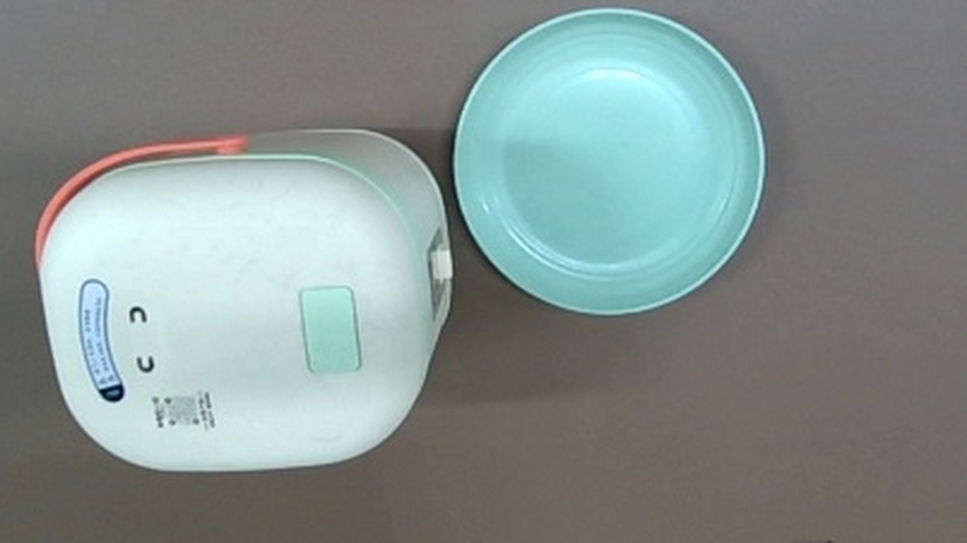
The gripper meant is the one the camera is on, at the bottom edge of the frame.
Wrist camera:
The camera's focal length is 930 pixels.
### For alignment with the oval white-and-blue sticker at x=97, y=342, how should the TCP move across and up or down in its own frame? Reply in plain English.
The in-plane displacement from the gripper axis to the oval white-and-blue sticker at x=97, y=342 amounts to 23.1cm left and 4.6cm down.

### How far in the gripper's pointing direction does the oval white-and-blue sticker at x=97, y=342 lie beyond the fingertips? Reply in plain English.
For the fingertips to be even with the oval white-and-blue sticker at x=97, y=342, the arm must advance 29.2cm.

